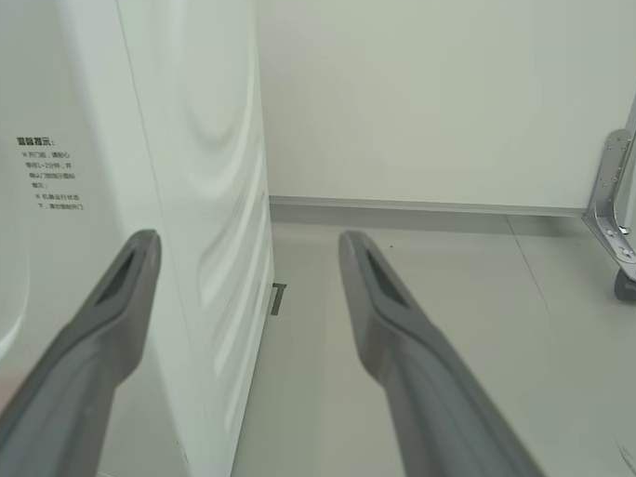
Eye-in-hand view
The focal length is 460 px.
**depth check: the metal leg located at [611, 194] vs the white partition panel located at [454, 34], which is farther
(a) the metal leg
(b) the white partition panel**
(a)

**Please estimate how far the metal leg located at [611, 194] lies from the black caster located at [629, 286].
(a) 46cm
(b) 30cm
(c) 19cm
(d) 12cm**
(c)

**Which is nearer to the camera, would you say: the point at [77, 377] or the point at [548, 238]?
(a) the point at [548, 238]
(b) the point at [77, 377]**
(b)

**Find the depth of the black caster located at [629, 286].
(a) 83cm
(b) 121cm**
(a)

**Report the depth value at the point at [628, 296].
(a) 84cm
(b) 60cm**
(a)

